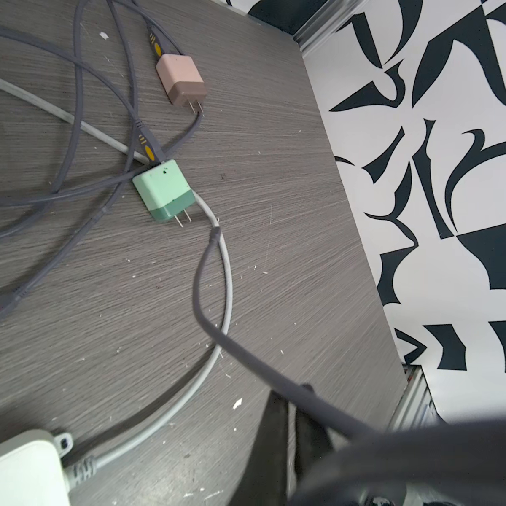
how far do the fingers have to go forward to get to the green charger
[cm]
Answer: 20.0 cm
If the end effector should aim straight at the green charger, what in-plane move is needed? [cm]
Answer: 11.8 cm left, then 1.2 cm up
